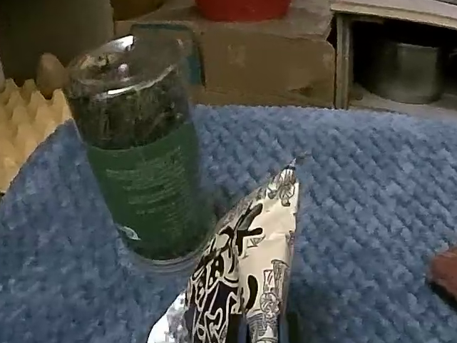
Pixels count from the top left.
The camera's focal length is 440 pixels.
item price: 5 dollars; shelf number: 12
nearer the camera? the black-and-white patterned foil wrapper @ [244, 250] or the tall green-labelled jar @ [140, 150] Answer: The black-and-white patterned foil wrapper is closest.
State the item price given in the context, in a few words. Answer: 5 dollars
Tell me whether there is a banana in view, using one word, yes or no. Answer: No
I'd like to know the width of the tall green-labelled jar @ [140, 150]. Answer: I'd say 5.2 cm.
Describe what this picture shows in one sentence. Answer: A clear container with a green label and a black-and-cream patterned packet are on a textured blue surface, with a cardboard box, part of a red object and a metal pot in the background.
